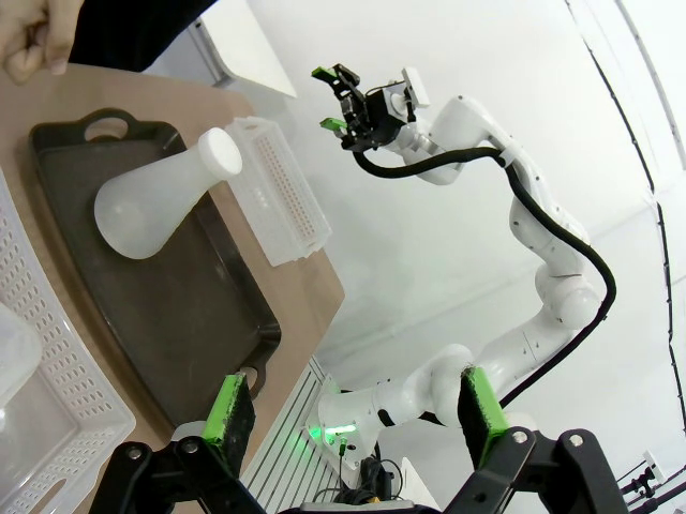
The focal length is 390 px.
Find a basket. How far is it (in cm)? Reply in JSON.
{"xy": [272, 192], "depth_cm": 67.0}
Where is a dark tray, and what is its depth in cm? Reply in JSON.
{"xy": [187, 311], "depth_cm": 46.3}
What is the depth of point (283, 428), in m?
0.809
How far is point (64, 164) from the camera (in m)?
0.353
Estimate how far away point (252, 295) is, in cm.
59.1
